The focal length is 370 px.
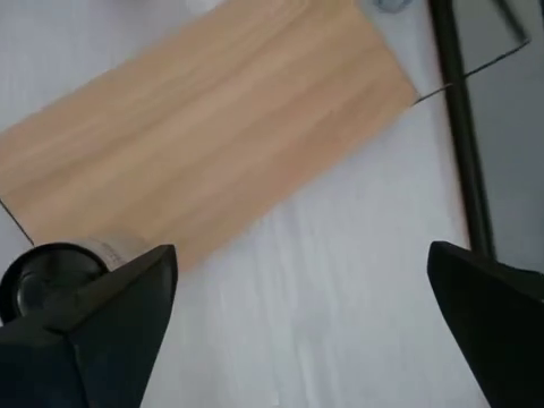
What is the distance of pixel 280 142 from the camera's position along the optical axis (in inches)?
14.79

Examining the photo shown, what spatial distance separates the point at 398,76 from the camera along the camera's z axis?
16.10 inches

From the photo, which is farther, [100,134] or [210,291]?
[210,291]

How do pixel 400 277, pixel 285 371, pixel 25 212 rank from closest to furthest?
pixel 25 212 < pixel 285 371 < pixel 400 277

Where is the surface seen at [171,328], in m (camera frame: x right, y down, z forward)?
(-0.106, 0.131, 0.384)

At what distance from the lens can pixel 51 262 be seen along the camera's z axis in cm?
18.6

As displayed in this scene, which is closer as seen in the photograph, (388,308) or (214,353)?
(214,353)

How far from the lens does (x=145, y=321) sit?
0.271ft

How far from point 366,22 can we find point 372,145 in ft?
0.453

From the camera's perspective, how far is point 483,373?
3.38 inches

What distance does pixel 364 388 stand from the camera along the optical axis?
0.423m

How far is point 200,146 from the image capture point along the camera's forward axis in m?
0.358

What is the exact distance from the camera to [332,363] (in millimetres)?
418

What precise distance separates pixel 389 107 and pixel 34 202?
0.366 metres

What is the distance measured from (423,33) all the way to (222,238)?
372mm

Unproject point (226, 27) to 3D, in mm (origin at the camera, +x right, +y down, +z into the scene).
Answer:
(-47, -180, 372)

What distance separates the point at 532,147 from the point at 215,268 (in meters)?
1.626
